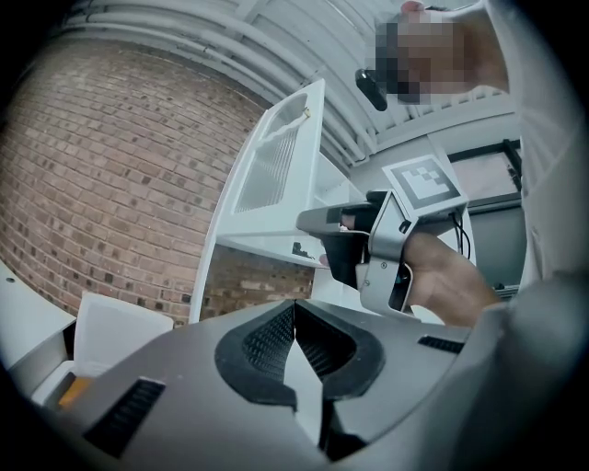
Prompt: Camera-to-point at (361, 142) range? A rough figure will do.
Response: 1371 millimeters.

Prompt: Which of the two, the point at (333, 238) or the point at (260, 246), is further from the camera?
Response: The point at (260, 246).

Prompt: is the point at (257, 342) closer than 28 millimeters to the camera
Response: No.

Prompt: what is distance of the point at (351, 171) to the camera
A rough figure will do.
Response: 1705 millimeters.

Prompt: Report the depth value at the point at (270, 231). A rough figure will do.
Response: 236 millimeters.

Prompt: Along the viewing direction, how far away is the point at (393, 273)? A rough figure will do.
Response: 102 millimeters.

